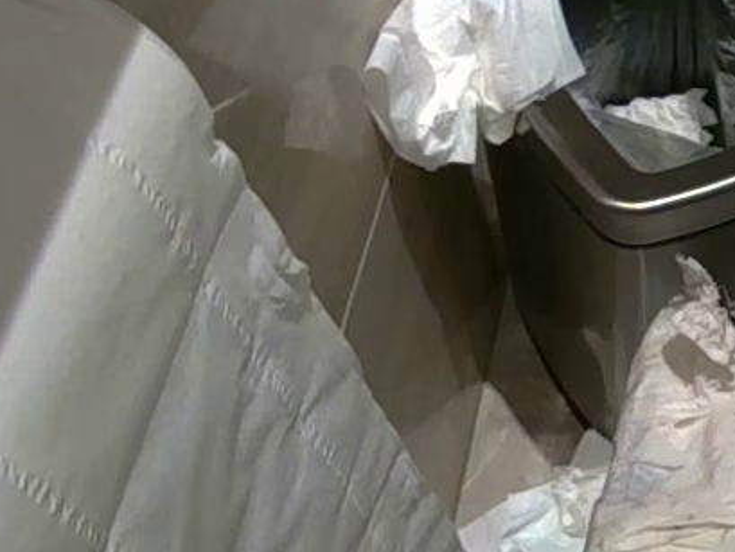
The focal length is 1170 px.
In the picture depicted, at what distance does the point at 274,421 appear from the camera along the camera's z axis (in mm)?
257

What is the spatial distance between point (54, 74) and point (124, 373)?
1.92 inches

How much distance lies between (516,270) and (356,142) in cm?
16.3

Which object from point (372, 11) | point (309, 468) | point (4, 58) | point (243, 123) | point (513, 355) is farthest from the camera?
point (513, 355)

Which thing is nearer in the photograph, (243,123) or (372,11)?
(243,123)

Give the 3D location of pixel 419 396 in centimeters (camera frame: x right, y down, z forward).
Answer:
(3.3, 7.3, 71.5)

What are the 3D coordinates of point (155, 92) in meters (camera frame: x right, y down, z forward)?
(-0.034, -0.031, 0.215)

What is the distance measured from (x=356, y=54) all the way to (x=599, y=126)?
0.453 ft

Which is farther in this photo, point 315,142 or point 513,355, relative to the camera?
point 513,355

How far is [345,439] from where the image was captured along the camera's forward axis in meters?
0.294

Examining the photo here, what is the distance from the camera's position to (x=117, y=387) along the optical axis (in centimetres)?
20.3

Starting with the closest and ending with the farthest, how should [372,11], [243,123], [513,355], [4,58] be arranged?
[4,58] → [243,123] → [372,11] → [513,355]

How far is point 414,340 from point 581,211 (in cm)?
15.4

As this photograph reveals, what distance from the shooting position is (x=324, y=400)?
0.279 m

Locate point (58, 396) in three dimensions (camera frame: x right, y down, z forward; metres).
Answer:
(-0.045, 0.019, 0.190)

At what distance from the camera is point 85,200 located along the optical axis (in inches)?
7.83

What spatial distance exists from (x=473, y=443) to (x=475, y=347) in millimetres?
68

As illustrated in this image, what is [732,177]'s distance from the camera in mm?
563

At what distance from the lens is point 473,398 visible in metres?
0.829

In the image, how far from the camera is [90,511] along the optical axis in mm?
198

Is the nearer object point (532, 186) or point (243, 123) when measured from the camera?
point (243, 123)

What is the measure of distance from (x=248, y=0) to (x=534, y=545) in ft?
1.471

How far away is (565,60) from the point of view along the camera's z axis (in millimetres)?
590
